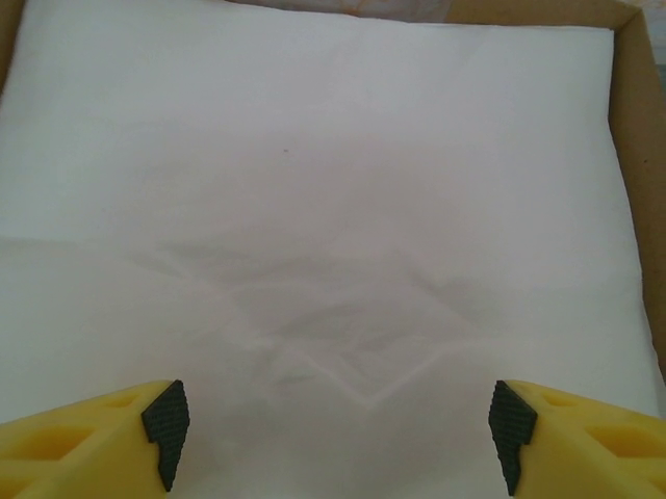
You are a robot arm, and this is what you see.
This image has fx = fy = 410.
What's the z-distance of the spot at (484, 182) from the camera (centimeters)?
Looks like 13.0 centimeters.
Distance of the spot at (167, 22) relative to the spot at (34, 162) (centimeters)?
roughly 6.2 centimeters
Is distance camera to the spot at (152, 334) smaller than 14 centimeters? True or false?
True
Checking: how far is the spot at (384, 382) from my camera right now (centimeters)?
Roughly 11.0 centimeters from the viewpoint.
Estimate depth: the spot at (34, 162). In centimeters, please.
Its depth is about 11.8 centimeters.
Range to the spot at (635, 370) (centimeters)?
Depth: 11.2 centimeters.
